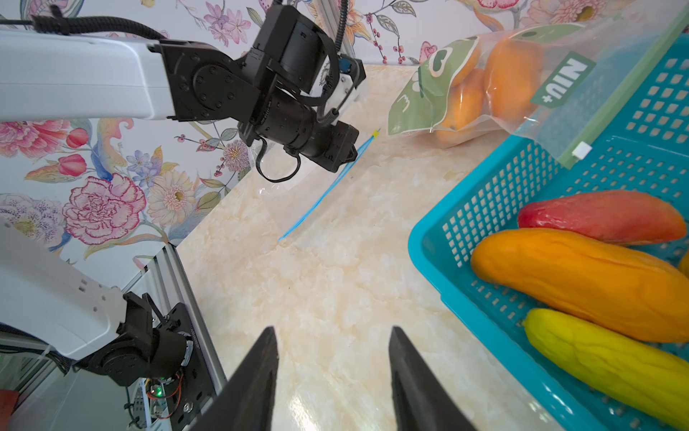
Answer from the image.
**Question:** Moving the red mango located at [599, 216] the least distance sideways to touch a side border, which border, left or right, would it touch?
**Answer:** right

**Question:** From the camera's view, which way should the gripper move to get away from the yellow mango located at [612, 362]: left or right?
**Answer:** left

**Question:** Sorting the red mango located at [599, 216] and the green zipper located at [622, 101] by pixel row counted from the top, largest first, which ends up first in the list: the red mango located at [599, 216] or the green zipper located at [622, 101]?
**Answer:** the red mango

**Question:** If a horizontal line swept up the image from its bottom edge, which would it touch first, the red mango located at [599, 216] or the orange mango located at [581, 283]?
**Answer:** the orange mango

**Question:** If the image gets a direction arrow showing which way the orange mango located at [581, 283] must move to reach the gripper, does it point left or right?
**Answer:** left

